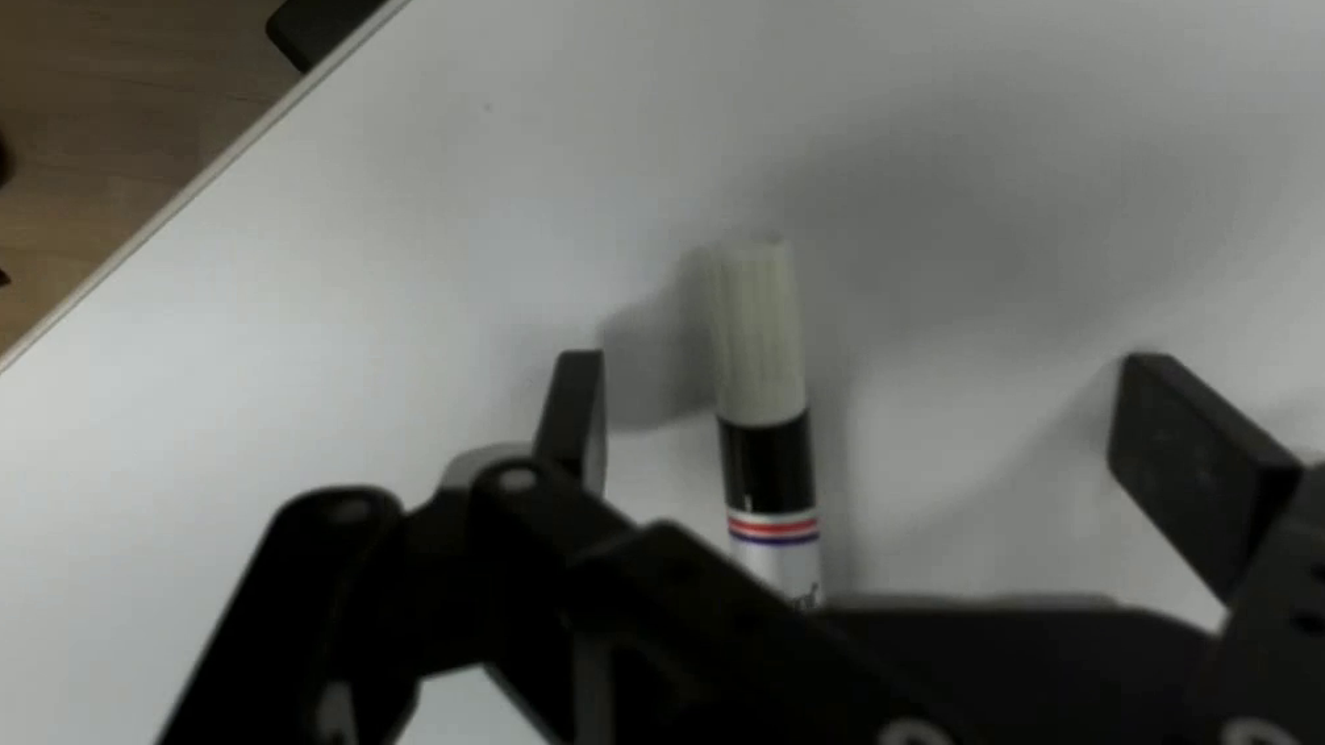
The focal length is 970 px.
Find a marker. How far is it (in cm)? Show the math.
Position in the image: (758, 371)
Endpoints: (720, 430), (807, 422)
Size in the image = sqrt((807 - 720)^2 + (430 - 422)^2) = 87 px
Actual size: about 1.4 cm
Depth = focal length * actual size / size in the image = 970 * 1.4 / 87 = 15.6 cm
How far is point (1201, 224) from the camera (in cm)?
15.4
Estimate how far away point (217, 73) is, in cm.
91.5
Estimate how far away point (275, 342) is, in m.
0.170
